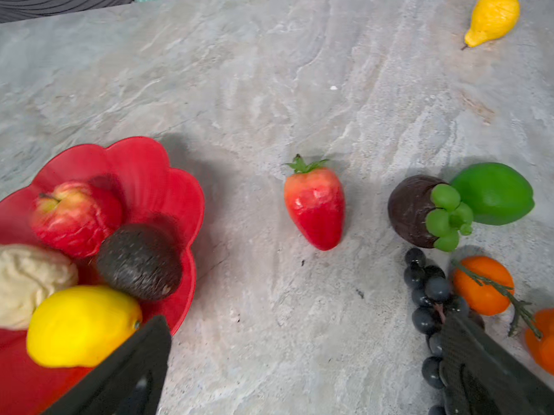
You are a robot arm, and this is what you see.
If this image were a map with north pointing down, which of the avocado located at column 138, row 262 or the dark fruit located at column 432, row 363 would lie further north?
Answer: the dark fruit
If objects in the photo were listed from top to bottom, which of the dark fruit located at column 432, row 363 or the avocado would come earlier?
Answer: the avocado
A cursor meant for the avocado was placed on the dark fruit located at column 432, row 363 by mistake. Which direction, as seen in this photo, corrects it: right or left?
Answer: left
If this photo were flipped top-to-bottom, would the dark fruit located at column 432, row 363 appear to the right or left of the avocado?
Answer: right
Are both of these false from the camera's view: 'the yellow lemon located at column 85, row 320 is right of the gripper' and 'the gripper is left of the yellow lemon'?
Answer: yes
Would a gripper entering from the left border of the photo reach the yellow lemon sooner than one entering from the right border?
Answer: yes
